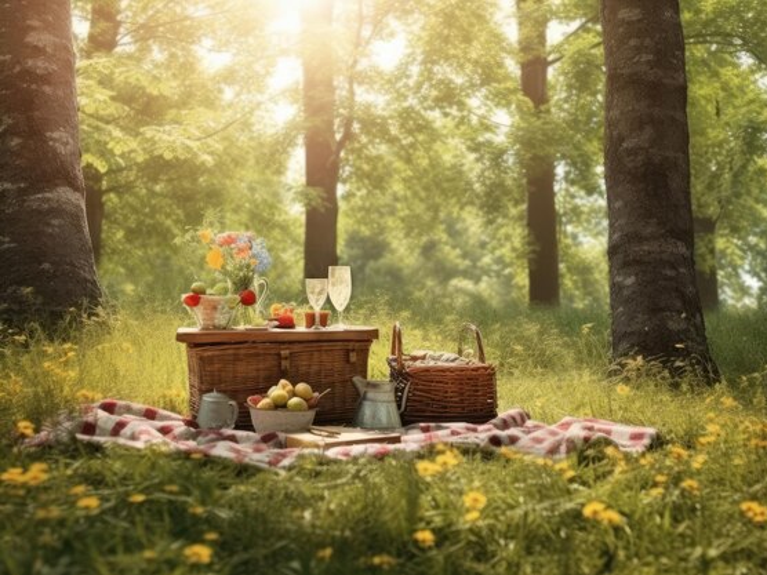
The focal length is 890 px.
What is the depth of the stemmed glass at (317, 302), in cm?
591.8
